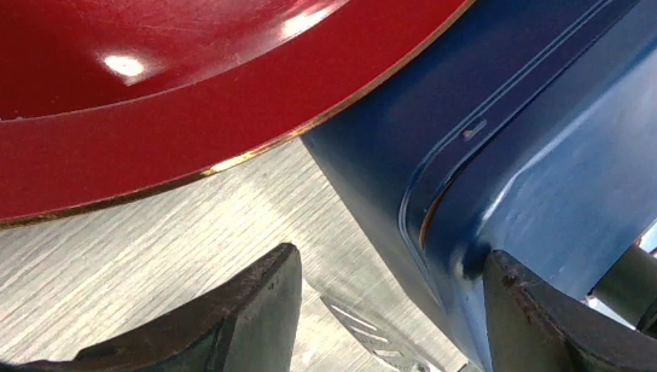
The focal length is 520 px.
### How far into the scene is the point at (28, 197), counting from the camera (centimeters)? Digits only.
11.1

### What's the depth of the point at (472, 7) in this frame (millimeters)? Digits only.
149

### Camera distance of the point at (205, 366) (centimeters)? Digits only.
7.8

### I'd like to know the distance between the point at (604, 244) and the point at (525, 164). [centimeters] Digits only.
12.7

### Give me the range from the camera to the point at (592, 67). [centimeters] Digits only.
12.9

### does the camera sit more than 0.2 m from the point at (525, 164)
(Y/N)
N

